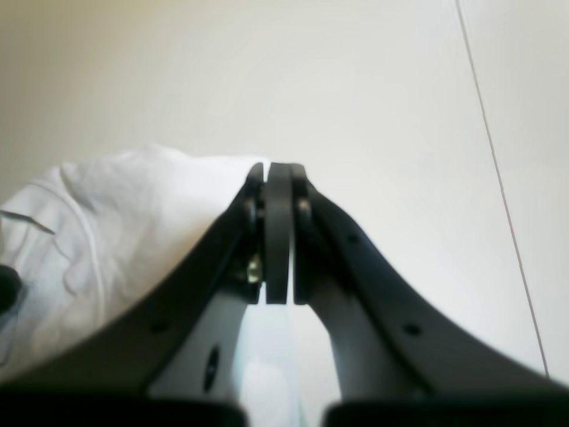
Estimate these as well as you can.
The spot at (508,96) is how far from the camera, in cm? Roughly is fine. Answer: 33 cm
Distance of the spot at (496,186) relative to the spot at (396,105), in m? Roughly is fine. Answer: 0.12 m
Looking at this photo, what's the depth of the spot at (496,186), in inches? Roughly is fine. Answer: 12 in
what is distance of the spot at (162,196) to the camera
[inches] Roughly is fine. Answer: 11 in
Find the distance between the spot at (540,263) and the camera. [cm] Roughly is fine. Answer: 27 cm
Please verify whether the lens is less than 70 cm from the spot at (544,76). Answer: yes
